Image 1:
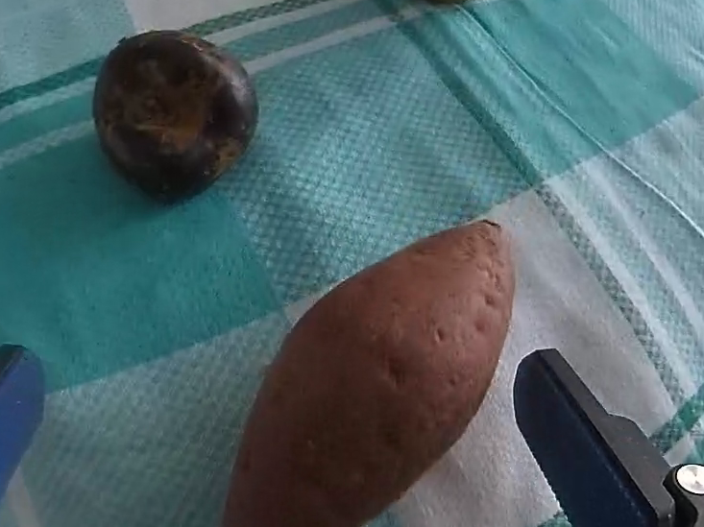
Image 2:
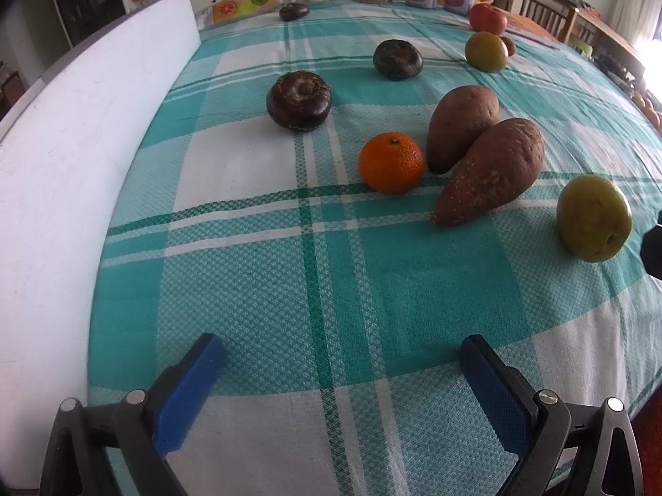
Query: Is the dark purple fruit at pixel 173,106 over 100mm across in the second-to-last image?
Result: No
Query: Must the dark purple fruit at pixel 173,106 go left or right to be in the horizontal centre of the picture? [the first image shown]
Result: right
